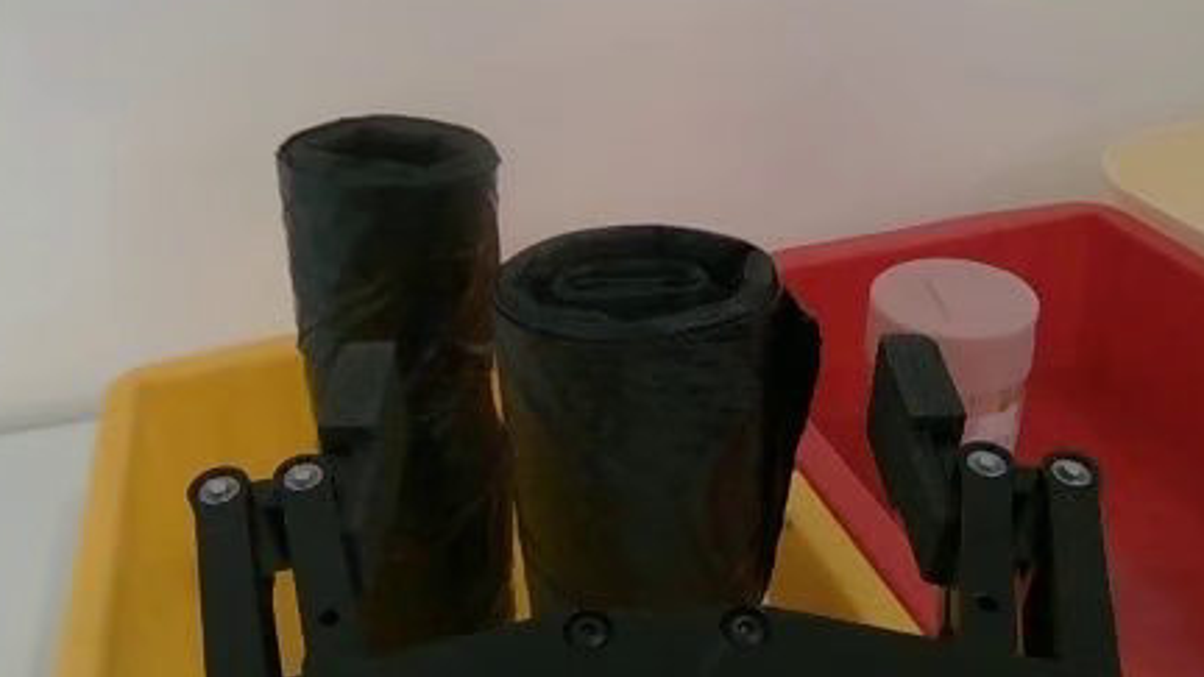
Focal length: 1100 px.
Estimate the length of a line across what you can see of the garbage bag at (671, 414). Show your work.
Real size: about 5.4 cm
Edge pixels: (506, 423), (807, 408)
Apparent size = sqrt((807 - 506)^2 + (423 - 408)^2) = 301 px
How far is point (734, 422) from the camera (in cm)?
18.4
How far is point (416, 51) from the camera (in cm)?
43.3
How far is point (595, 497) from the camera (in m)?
0.190
